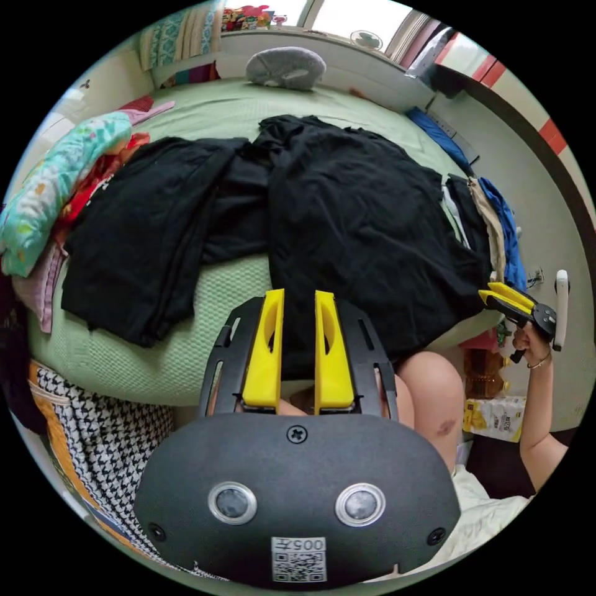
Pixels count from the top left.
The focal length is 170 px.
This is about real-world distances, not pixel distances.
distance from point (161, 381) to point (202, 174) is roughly 26.5 cm
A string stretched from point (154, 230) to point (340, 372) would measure 24.4 cm.
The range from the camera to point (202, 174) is 16.8 cm.
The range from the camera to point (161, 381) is 15.7 cm.
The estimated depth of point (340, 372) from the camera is 7.3 cm.
